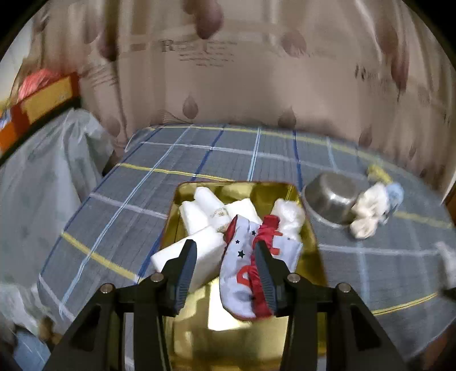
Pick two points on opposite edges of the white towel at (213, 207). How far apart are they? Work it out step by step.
Physical span ≈ 2.6 cm
Edges: (205, 213), (222, 202)
Apparent span = √((222 - 205)² + (213 - 202)²) = 20 px
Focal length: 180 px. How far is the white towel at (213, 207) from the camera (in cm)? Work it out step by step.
Distance = focal length × physical span / apparent span = 180 × 2.6 / 20 = 23.4 cm
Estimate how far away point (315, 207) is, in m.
0.271
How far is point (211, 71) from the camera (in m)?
0.373
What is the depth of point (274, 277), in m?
0.078
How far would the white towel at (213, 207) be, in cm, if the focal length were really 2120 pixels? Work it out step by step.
Distance = focal length × physical span / apparent span = 2120 × 2.6 / 20 = 275.6 cm
